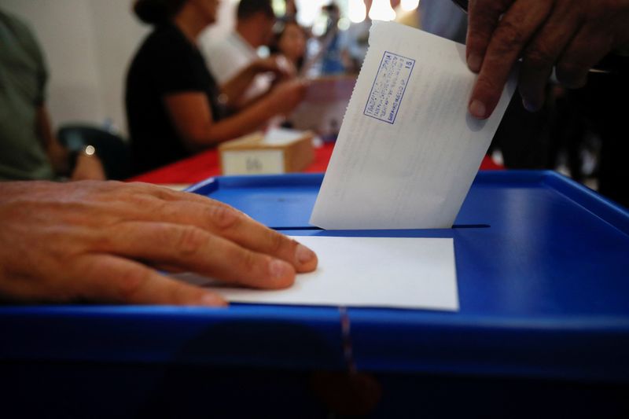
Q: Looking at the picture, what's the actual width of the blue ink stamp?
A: 1.0 inches
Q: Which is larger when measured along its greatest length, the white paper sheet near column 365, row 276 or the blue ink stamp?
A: the white paper sheet
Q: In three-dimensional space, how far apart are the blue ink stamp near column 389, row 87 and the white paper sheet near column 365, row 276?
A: 6.3 inches
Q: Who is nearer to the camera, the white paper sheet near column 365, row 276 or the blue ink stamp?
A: the white paper sheet
